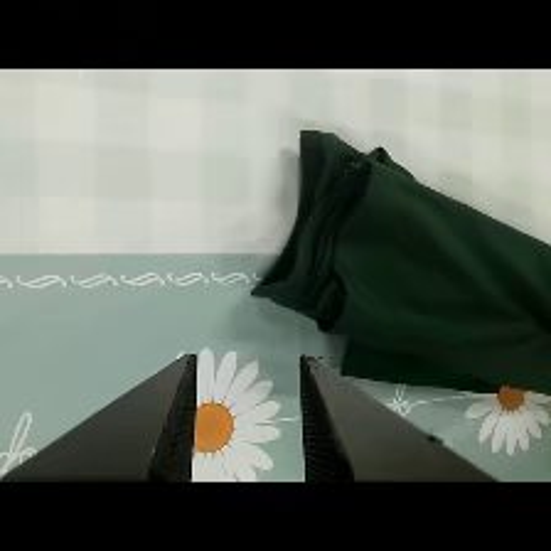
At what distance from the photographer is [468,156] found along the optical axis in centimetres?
55.9

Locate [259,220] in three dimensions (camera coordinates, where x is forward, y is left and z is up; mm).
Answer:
(468, -2, 51)

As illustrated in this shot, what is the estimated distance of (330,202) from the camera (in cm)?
48.5

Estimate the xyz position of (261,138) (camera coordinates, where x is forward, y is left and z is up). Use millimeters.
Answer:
(470, -4, 116)

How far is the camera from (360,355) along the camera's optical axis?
49.9 centimetres

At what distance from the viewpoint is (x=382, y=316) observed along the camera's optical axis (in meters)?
0.496

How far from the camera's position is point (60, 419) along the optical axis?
1.326 ft

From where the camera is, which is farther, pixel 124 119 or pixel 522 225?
pixel 522 225

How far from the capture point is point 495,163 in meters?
0.573

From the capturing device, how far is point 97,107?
0.418 meters

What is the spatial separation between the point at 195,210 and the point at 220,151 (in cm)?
5.1

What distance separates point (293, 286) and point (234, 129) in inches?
5.22

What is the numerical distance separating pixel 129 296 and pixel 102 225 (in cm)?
5.4

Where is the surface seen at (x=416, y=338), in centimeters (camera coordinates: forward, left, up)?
(50.6, -13.7, -4.6)

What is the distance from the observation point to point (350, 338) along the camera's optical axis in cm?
50.0

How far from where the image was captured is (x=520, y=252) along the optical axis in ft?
1.689

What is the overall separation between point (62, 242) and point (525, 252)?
1.261 feet

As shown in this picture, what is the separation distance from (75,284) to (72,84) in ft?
0.456

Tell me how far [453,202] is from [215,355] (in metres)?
0.241
